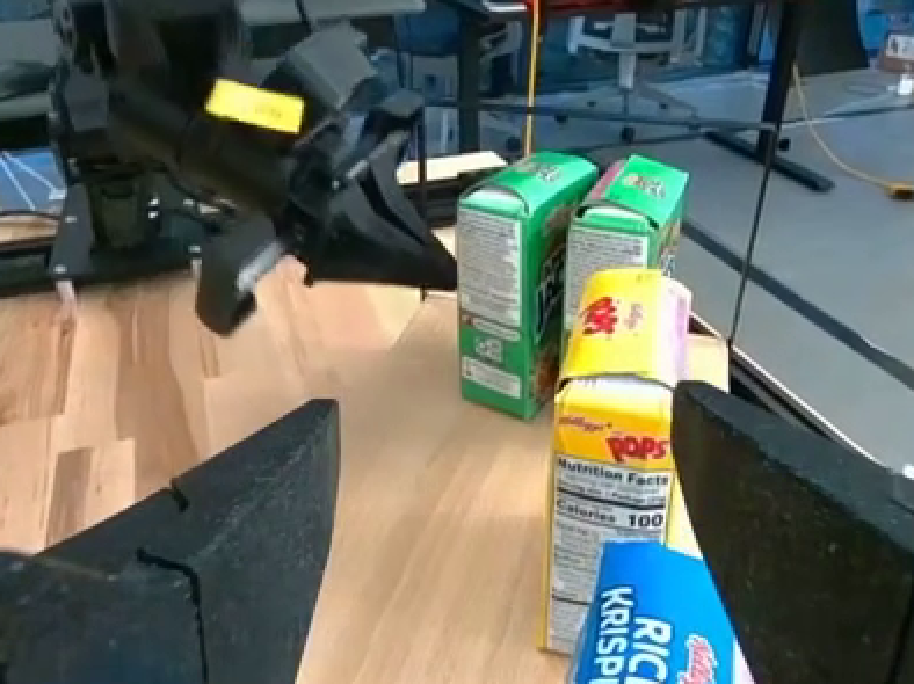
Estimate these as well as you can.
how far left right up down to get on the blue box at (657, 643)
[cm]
3.1 to the right, then 5.8 down
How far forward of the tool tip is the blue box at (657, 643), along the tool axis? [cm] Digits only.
1.3
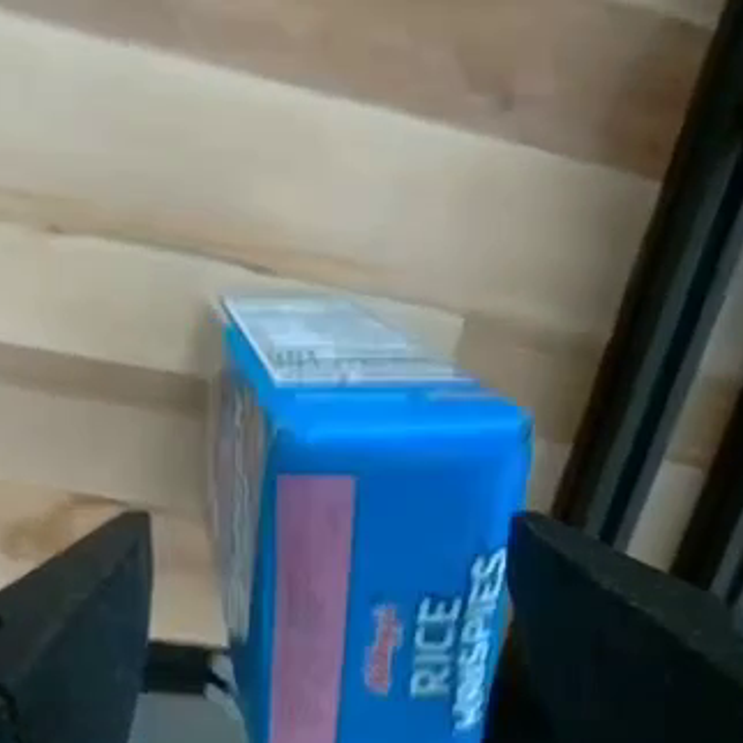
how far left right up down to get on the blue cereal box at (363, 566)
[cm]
0.4 to the right, then 1.1 down
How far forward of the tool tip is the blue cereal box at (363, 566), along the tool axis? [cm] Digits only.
1.1
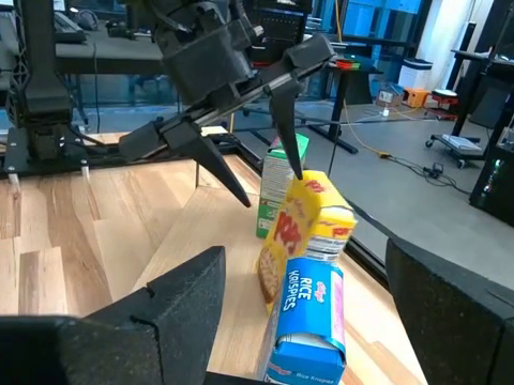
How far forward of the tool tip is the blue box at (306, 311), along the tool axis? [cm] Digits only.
5.5
